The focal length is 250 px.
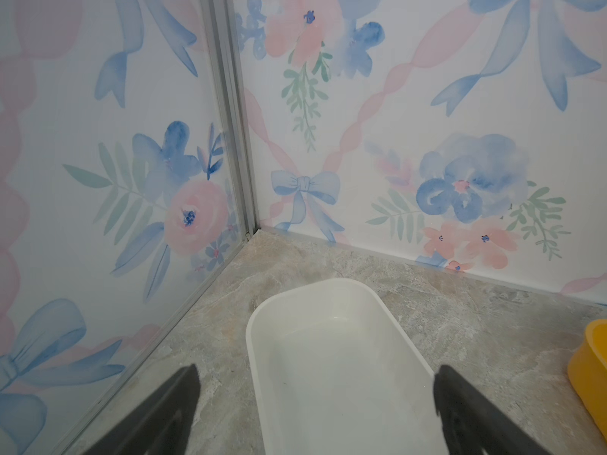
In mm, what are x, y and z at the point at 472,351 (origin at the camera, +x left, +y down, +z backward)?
(-221, 151, -319)

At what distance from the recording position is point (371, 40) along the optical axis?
1.155 feet

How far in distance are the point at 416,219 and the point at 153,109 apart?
43.0 centimetres

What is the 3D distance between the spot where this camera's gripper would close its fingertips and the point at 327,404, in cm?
23.1

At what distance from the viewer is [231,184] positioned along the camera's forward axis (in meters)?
0.523

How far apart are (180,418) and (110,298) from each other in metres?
0.325

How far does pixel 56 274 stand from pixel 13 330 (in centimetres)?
5.3

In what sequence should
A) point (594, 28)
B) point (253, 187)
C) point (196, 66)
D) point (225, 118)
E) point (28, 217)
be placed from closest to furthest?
1. point (28, 217)
2. point (594, 28)
3. point (196, 66)
4. point (225, 118)
5. point (253, 187)

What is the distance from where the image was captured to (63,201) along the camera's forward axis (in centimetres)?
26.9

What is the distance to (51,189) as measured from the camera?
0.258m

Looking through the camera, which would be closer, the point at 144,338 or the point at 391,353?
the point at 391,353

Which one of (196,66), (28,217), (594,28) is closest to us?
(28,217)

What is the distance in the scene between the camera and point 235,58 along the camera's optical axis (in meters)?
0.422

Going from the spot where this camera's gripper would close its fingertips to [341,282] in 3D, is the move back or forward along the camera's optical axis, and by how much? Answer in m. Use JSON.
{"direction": "forward", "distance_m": 0.248}

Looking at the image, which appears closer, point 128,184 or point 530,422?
point 530,422

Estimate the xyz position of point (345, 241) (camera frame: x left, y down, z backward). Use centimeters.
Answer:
(-8.9, 2.8, -52.8)

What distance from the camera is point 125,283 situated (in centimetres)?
35.0

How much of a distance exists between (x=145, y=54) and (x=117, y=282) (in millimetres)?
264

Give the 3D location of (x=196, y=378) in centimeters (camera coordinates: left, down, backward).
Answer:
(3.8, 5.1, -9.3)

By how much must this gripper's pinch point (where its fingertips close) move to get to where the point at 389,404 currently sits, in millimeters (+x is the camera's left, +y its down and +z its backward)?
(-92, 132, -183)

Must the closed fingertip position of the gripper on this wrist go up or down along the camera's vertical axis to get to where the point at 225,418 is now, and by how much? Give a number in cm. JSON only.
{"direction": "down", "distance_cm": 13.9}

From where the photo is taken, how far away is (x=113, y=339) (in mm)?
346

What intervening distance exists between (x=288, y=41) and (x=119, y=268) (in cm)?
38.0

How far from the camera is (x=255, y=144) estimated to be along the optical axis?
1.630ft

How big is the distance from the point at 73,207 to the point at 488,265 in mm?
596

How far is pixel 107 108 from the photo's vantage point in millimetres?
292

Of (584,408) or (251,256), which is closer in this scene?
(584,408)
